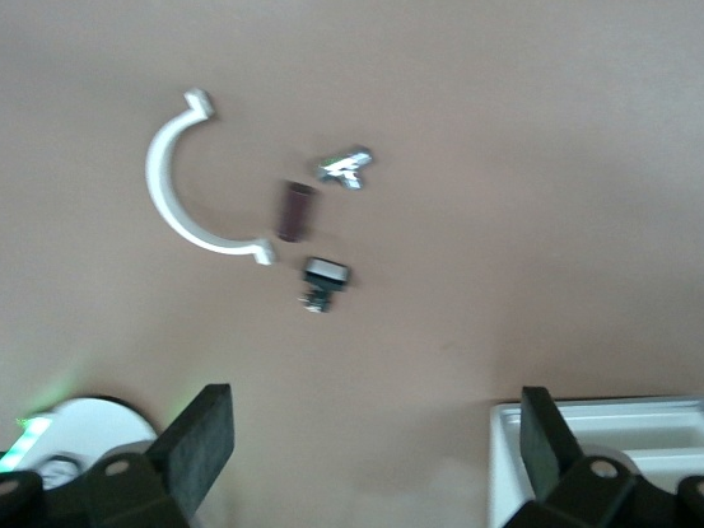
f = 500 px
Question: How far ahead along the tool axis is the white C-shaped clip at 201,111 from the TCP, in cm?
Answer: 35.5cm

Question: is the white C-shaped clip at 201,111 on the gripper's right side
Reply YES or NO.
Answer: NO

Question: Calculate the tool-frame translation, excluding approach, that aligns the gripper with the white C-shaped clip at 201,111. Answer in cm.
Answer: left 20.2cm, up 15.2cm

